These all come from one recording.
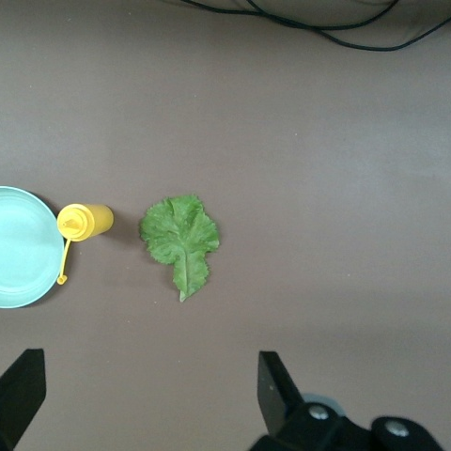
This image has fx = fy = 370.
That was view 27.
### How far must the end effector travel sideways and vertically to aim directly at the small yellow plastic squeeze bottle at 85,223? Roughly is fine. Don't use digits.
left by ten centimetres / up by three centimetres

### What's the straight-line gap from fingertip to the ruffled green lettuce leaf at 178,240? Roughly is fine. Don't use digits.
forty-two centimetres

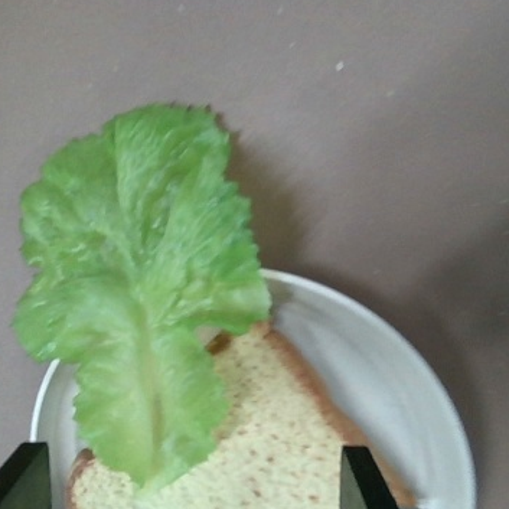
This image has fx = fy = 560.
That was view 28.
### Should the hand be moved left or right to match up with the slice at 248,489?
right

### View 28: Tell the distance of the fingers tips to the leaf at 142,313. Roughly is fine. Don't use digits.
seven centimetres

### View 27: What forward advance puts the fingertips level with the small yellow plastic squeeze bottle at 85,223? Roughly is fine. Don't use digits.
twenty-nine centimetres

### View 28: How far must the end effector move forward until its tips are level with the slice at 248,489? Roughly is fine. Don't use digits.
eight centimetres

